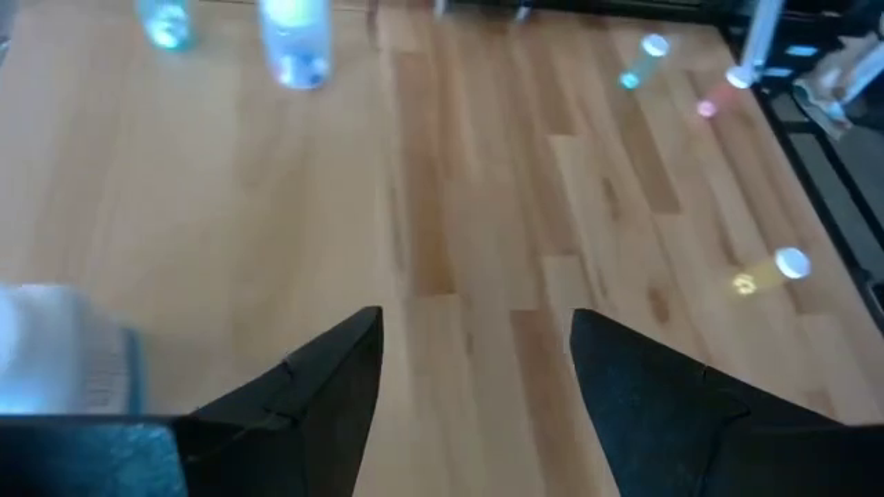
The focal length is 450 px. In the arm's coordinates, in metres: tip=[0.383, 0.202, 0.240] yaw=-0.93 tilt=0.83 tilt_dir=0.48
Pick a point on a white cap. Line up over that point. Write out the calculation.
White cap: at (793, 262)
Going straight down, the gripper lands at: (402, 428)
Gap right in the picture ≈ 0.342 m
Gap up in the picture ≈ 0.136 m
Picture right, in the arm's axes = (cos(yaw), sin(yaw)) = (cos(-0.93), sin(-0.93)) = (0.598, -0.802)
Picture up, in the arm's axes = (-sin(yaw), cos(yaw)) = (0.802, 0.598)
Move = gap right × picture right + gap up × picture up = 0.342 × (0.598, -0.802) + 0.136 × (0.802, 0.598) = (0.314, -0.193) m
Goal = tip + move = (0.383, 0.202) + (0.314, -0.193) = (0.697, 0.009) m
Distance to move = √(0.314² + (-0.193)²) = 0.369 m
Already lined up (within 0.02 m)? 0.369 ≥ 0.02, so no
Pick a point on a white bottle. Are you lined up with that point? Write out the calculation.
White bottle: at (69, 352)
Going straight down, the gripper lands at: (402, 428)
Gap right in the picture ≈ -0.116 m
Gap up in the picture ≈ 0.000 m
Picture right, in the arm's axes = (cos(yaw), sin(yaw)) = (cos(-0.93), sin(-0.93)) = (0.598, -0.802)
Picture up, in the arm's axes = (-sin(yaw), cos(yaw)) = (0.802, 0.598)
Move = gap right × picture right + gap up × picture up = -0.116 × (0.598, -0.802) + 0.000 × (0.802, 0.598) = (-0.069, 0.093) m
Goal = tip + move = (0.383, 0.202) + (-0.069, 0.093) = (0.314, 0.295) m
Distance to move = √((-0.069)² + 0.093²) = 0.116 m
Lined up (within 0.02 m)? 0.116 ≥ 0.02, so no
